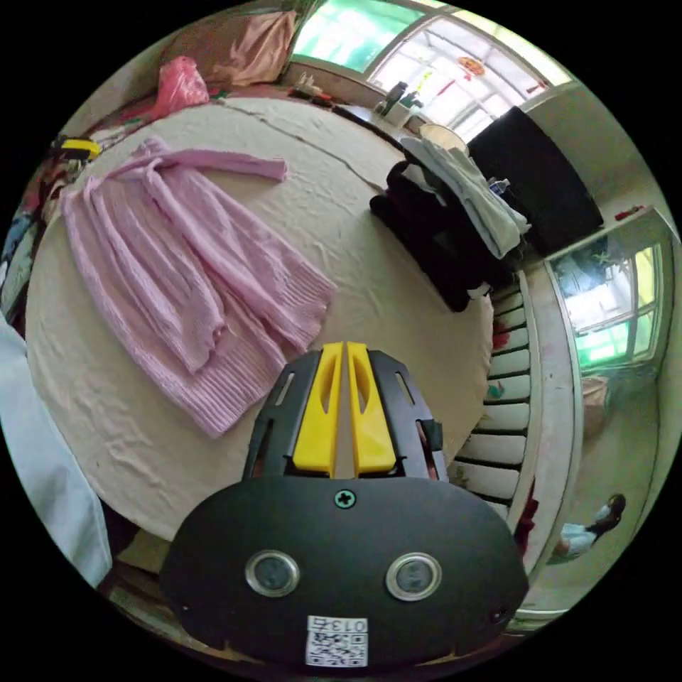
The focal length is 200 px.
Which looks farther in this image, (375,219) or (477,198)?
(375,219)

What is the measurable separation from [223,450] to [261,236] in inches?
10.27

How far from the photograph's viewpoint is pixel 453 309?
0.38 metres

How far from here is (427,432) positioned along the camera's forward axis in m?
0.07

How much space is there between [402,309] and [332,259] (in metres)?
0.14

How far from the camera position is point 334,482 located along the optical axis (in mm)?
48

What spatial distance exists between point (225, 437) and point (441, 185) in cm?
46.3

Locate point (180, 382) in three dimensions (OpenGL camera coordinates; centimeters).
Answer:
(-16.1, -3.5, -15.8)

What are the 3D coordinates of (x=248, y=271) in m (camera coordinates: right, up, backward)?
(-0.113, 0.090, -0.214)

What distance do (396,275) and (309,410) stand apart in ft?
1.03

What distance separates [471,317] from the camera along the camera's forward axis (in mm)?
424

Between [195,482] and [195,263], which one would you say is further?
[195,263]

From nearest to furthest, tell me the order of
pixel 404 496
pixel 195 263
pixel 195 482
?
pixel 404 496 < pixel 195 482 < pixel 195 263

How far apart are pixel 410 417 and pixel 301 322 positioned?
186mm

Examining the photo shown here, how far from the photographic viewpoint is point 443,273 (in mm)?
353

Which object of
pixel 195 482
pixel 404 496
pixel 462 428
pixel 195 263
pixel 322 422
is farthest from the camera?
pixel 462 428

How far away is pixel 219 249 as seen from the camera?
0.20 m

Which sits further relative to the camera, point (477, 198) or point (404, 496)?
point (477, 198)

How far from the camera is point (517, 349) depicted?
0.63 m

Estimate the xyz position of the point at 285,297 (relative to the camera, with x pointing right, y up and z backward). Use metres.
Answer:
(-0.068, 0.059, -0.229)

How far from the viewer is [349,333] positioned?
264 mm

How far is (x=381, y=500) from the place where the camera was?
4.4cm

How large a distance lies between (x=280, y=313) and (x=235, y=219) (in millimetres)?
156
